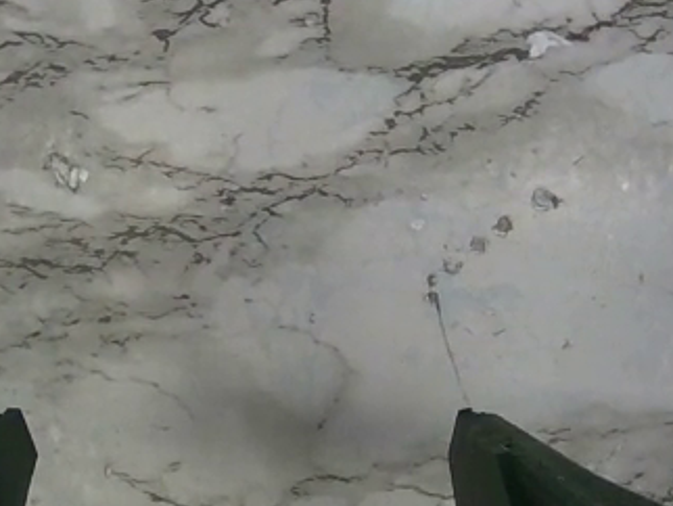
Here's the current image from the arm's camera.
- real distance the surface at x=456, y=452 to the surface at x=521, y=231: 6 cm
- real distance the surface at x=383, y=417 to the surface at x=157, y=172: 9 cm
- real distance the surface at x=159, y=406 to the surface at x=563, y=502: 14 cm
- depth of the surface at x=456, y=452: 20 cm
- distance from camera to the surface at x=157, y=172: 21 cm
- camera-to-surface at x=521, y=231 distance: 21 cm
